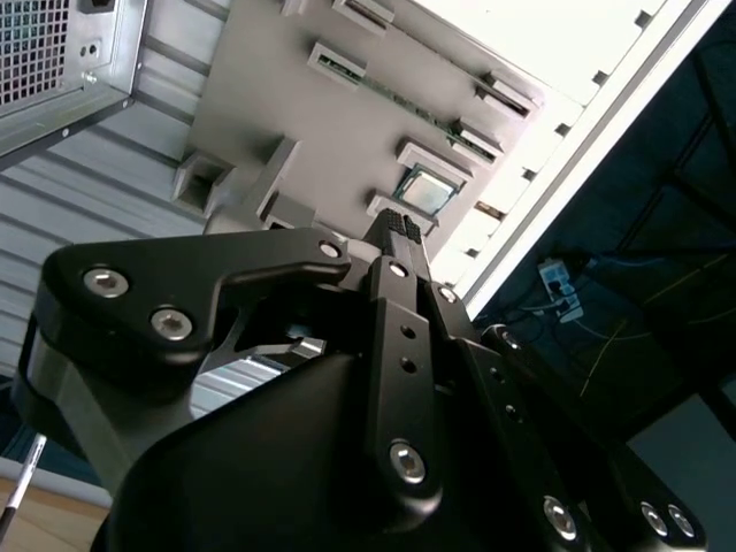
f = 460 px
(1) Is the point at (267, 415) nearer than 45mm to the camera or not? Return a boolean.
Solution: False
(2) Compared with the point at (190, 17), is the point at (263, 346) farther from the camera? Return a boolean.
Solution: False
(3) Of the point at (524, 162) and the point at (476, 37), which sits deeper in the scene?
Solution: The point at (524, 162)
(4) Say the depth of the point at (236, 59).
Solution: 312mm
